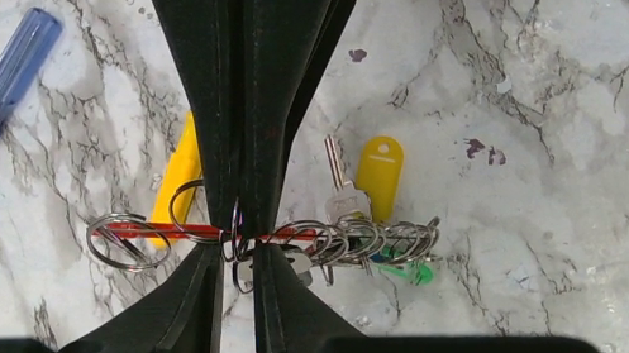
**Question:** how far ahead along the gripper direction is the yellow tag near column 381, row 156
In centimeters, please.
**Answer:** approx. 10.2 cm

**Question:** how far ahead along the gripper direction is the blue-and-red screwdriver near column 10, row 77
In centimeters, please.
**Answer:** approx. 19.5 cm

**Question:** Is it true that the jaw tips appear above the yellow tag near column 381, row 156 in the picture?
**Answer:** no

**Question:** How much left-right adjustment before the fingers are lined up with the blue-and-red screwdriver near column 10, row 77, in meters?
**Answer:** 0.165 m left

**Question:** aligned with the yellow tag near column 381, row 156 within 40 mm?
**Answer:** no

